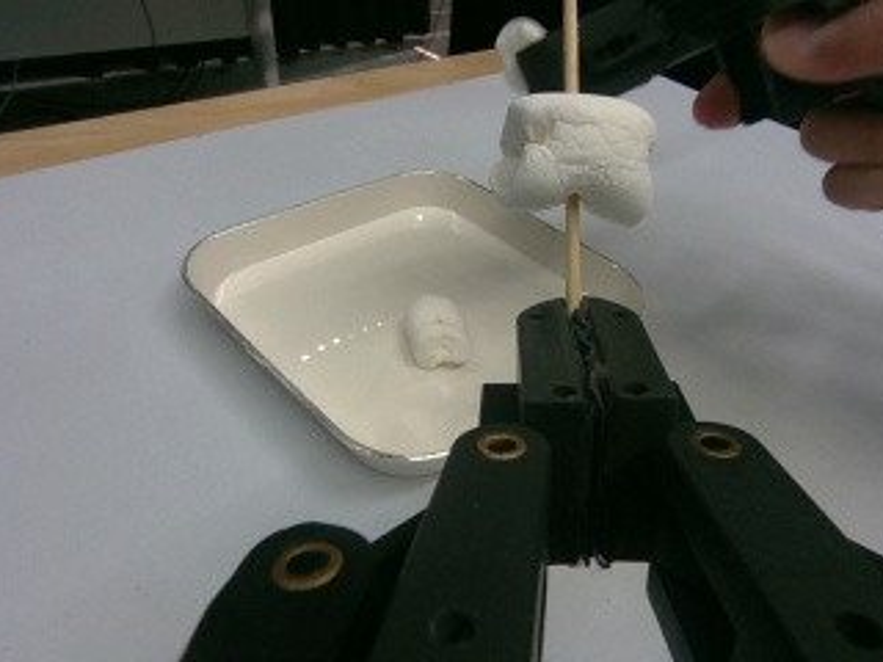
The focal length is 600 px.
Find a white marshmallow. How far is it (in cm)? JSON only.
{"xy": [431, 324], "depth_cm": 24.4}
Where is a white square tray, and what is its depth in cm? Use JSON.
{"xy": [310, 277], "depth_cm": 26.3}
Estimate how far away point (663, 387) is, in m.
0.079
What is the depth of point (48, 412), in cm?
19.4
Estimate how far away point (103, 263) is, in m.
0.253
